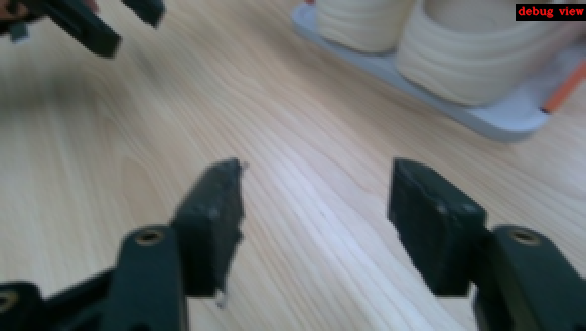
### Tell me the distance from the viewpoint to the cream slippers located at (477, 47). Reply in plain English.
0.177 meters or so.

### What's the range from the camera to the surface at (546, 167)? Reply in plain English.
Estimated at 0.192 meters.

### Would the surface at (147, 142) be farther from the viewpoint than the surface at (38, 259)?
Yes.

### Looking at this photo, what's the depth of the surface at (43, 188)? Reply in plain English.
About 0.241 meters.

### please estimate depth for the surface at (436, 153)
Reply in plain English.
The camera is 0.209 meters from the surface at (436, 153).

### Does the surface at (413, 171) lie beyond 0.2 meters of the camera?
No.

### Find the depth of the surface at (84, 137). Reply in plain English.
The surface at (84, 137) sits about 0.266 meters away.

